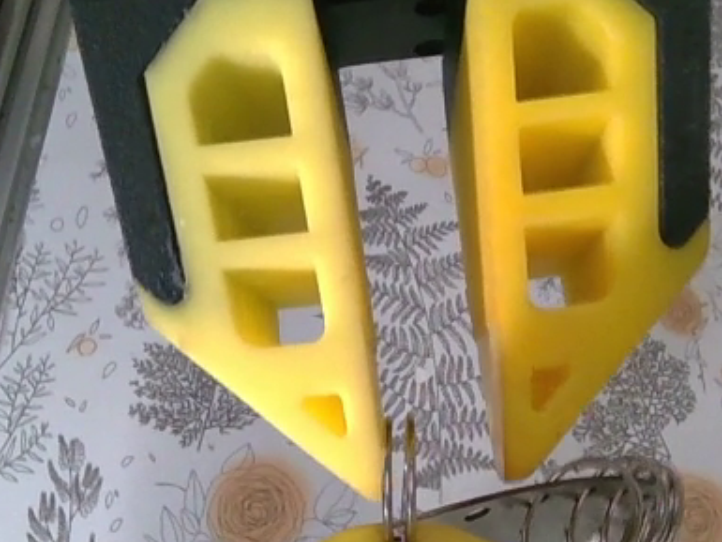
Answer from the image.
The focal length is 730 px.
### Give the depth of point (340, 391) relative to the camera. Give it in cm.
About 9 centimeters.

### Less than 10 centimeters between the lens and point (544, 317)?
Yes.

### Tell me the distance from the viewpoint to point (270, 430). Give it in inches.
About 12 inches.

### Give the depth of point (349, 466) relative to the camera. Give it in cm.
About 9 centimeters.

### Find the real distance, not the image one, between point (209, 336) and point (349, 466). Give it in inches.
About 1 inch.

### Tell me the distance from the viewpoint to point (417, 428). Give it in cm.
About 32 centimeters.

